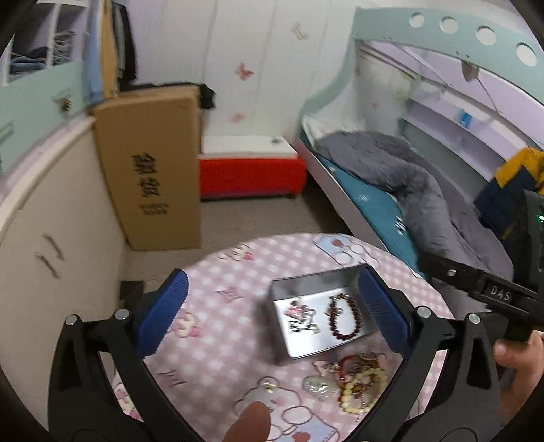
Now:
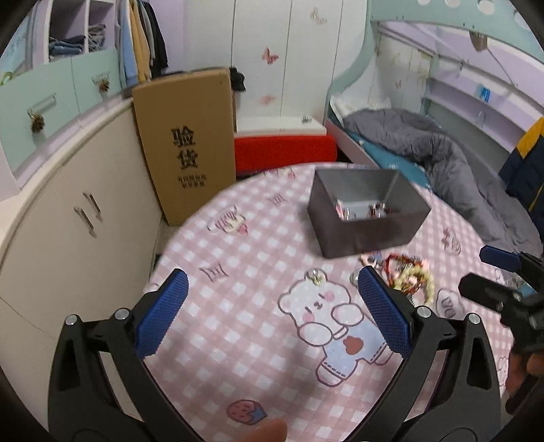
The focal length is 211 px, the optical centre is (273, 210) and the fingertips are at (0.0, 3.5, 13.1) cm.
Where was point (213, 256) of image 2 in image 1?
[168, 362]
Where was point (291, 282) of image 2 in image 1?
[244, 391]
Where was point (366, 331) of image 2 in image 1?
[313, 426]
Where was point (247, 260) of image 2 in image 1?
[201, 369]
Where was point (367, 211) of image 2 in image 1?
[328, 305]
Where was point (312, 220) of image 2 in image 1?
[267, 322]
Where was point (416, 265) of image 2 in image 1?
[372, 365]
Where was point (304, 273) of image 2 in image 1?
[257, 381]
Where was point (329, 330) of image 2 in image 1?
[280, 429]
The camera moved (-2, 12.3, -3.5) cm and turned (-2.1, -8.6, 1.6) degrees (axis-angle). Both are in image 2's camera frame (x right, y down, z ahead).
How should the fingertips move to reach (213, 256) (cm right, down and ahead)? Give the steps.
In image 1: (168, 362)
Lens distortion: too large to triangulate
Estimated depth ≈ 23.6 cm
Right of the camera ≈ -7.1 cm
Down from the camera ≈ 5.4 cm
From the fingertips = (right, down, depth) − fingertips = (-7.1, 5.4, 23.6) − (0.0, 3.5, 13.1) = (-7.1, 1.9, 10.5) cm
Would the fingertips close on that exact spot? no
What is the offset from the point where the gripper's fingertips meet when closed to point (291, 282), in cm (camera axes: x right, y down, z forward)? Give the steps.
In image 1: (244, 391)
Lens distortion: too large to triangulate
Estimated depth ≈ 21.8 cm
Right of the camera ≈ 1.9 cm
Down from the camera ≈ 7.9 cm
From the fingertips = (right, down, depth) − fingertips = (1.9, 7.9, 21.8) − (0.0, 3.5, 13.1) = (1.9, 4.4, 8.7) cm
Would the fingertips close on that exact spot? no
